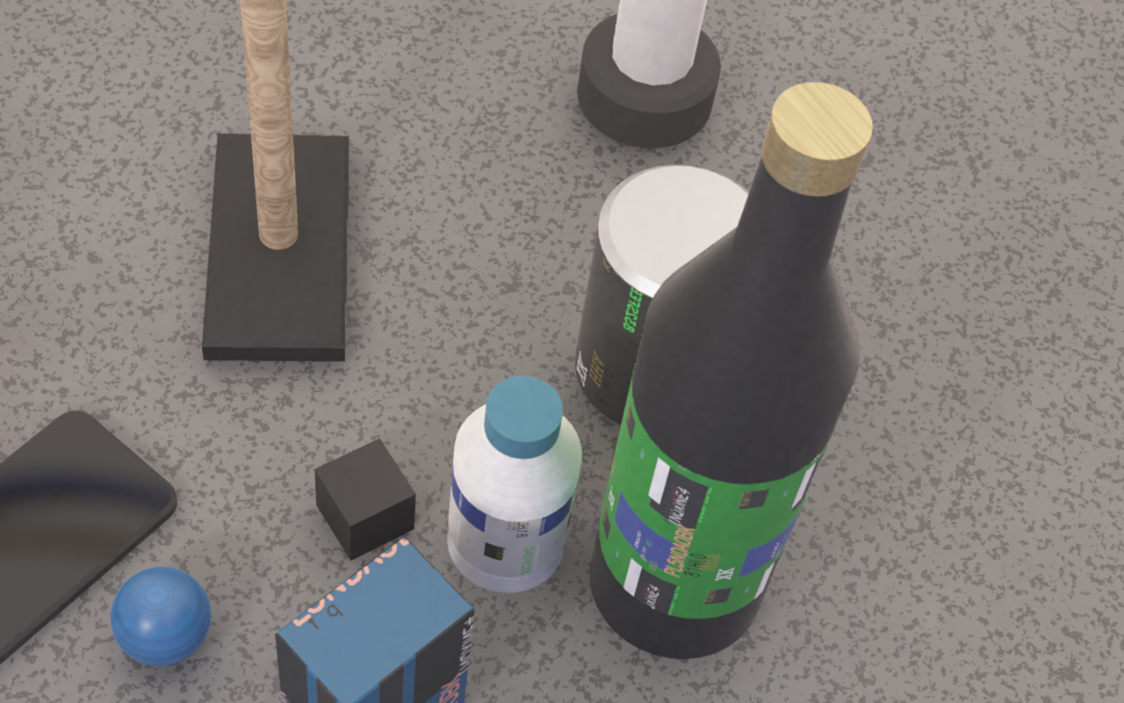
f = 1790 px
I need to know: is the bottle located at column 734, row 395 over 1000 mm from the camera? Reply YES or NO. NO.
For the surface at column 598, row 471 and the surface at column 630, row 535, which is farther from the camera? Looks like the surface at column 598, row 471.
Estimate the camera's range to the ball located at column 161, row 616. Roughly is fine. Maybe 706 mm.
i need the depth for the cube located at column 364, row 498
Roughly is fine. It's roughly 750 mm from the lens.
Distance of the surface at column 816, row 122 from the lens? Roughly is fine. I'd estimate 528 mm.
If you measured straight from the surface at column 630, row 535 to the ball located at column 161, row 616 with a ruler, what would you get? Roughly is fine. Somewhere around 188 mm.
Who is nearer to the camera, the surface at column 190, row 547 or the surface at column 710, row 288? I'd say the surface at column 710, row 288.
